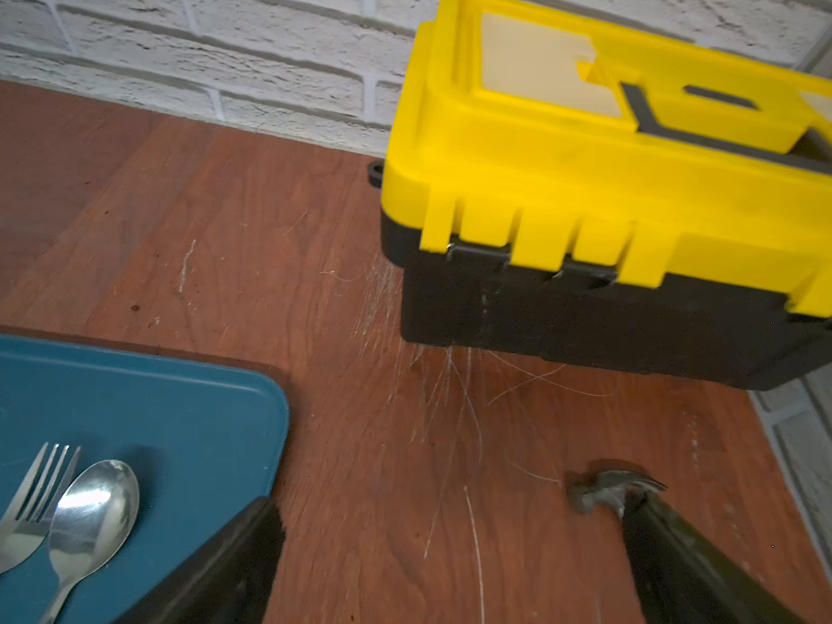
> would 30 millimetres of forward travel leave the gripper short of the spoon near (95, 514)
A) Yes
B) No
A)
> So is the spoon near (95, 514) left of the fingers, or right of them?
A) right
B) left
B)
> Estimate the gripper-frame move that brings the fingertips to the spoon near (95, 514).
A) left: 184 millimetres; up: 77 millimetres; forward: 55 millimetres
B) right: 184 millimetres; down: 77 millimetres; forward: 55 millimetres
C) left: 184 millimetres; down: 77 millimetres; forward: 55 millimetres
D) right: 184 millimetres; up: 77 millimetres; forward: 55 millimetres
C)
